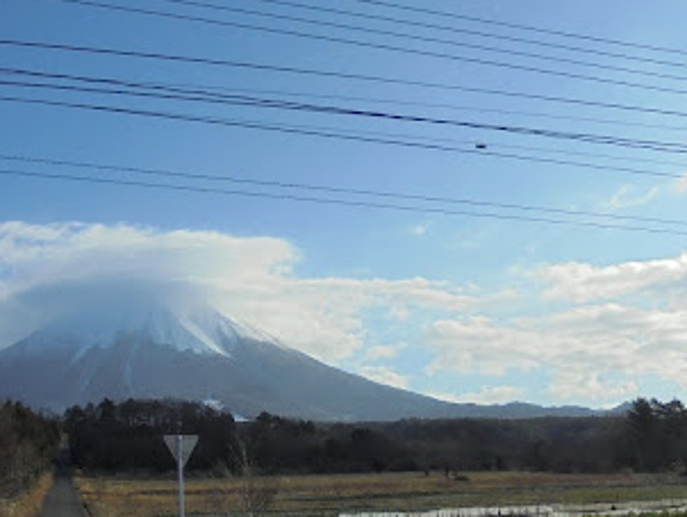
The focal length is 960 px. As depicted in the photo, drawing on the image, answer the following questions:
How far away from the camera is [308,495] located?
74.7m

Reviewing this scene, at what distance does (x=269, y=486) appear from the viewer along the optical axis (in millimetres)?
38746

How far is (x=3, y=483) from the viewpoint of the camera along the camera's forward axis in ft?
158

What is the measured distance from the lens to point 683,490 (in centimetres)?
7602

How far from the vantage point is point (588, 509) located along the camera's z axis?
5365cm

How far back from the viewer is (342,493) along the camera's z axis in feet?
253

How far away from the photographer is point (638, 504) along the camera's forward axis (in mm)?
58189

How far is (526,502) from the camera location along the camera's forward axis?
205 feet
